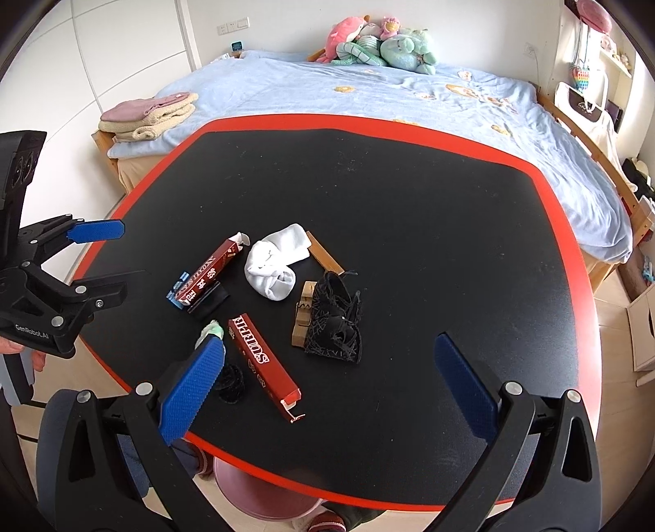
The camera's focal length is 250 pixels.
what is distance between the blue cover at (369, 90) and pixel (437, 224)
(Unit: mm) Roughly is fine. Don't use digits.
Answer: Six hundred ninety-six millimetres.
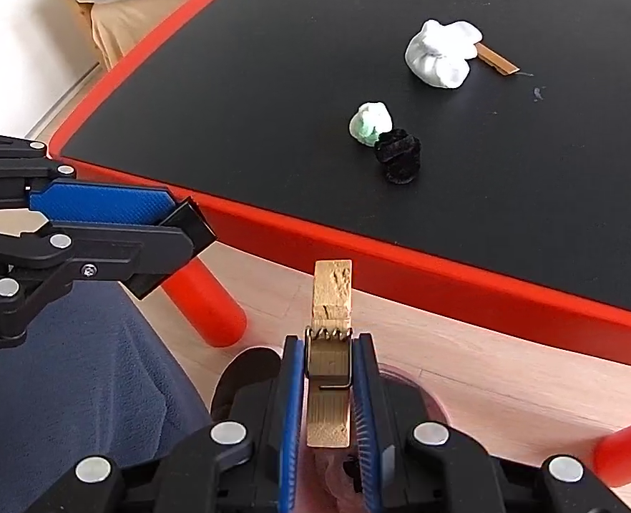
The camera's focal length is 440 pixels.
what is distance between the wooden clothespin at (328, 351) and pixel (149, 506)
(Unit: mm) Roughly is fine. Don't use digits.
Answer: Sixty-nine millimetres.
